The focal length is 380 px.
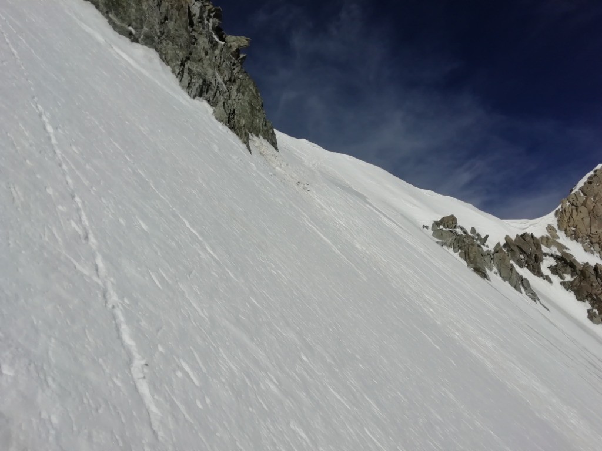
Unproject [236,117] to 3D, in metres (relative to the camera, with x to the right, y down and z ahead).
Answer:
(-3.75, -6.29, 22.34)

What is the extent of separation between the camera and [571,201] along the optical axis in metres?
74.1

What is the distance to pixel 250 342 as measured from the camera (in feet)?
17.8

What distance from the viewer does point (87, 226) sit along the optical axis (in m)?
4.84

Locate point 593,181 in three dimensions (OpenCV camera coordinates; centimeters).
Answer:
(5516, -826, 7225)

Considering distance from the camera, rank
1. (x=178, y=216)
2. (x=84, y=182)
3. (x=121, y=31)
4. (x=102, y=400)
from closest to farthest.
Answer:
(x=102, y=400) < (x=84, y=182) < (x=178, y=216) < (x=121, y=31)

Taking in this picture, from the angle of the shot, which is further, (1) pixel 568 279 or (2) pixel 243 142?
(1) pixel 568 279

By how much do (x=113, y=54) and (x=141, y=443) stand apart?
55.9 ft

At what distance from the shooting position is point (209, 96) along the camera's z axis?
21031 mm

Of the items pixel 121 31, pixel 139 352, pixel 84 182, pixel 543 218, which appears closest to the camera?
pixel 139 352

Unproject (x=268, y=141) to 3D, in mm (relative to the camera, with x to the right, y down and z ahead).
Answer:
(-2172, -5615, 25500)

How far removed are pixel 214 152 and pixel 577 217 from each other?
77.5 meters

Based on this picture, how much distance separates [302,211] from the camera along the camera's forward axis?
17.3 metres

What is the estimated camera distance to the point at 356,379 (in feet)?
22.6

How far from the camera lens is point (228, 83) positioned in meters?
24.2

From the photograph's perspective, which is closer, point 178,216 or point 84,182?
point 84,182

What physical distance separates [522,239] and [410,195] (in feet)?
62.6

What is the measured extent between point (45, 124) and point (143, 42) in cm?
1579

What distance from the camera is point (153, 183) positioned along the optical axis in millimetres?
7992

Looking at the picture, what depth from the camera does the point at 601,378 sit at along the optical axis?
2625 centimetres

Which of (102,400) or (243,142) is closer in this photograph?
(102,400)

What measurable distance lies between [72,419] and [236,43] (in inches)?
1149

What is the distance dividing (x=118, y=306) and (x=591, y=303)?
68.5 m
